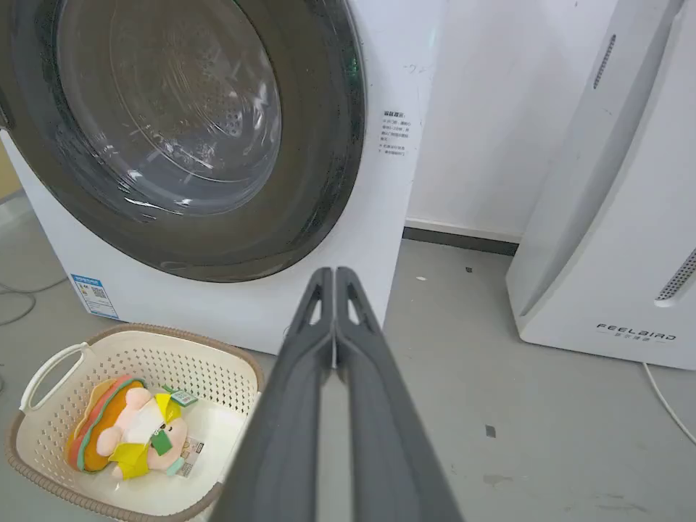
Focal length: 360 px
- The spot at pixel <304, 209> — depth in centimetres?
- 42.6 cm.
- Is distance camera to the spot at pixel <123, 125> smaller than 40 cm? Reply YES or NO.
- NO.
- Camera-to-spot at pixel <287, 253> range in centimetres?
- 46.2 cm.
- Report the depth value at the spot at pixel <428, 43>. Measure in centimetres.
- 33.1 cm.
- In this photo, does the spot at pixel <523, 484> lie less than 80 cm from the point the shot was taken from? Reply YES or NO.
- YES.
